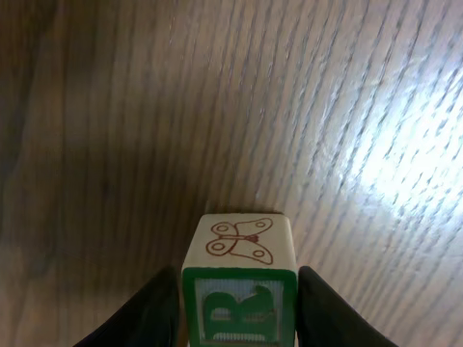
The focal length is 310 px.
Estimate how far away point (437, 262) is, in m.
0.11
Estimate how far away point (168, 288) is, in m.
0.08
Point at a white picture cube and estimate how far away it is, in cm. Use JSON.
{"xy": [240, 264], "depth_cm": 8.0}
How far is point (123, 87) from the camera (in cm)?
9.7
